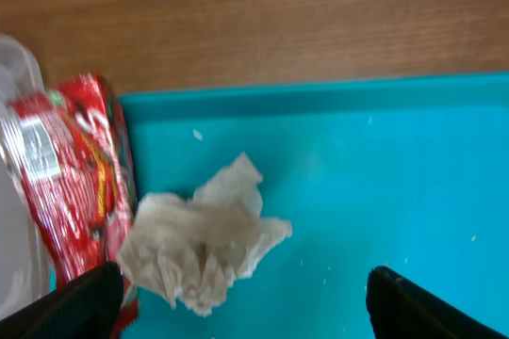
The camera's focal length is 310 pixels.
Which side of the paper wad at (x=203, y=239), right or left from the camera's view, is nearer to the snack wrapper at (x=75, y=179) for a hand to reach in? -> left
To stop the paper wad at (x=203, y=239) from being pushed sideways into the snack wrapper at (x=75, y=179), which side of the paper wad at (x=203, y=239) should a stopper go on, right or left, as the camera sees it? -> left
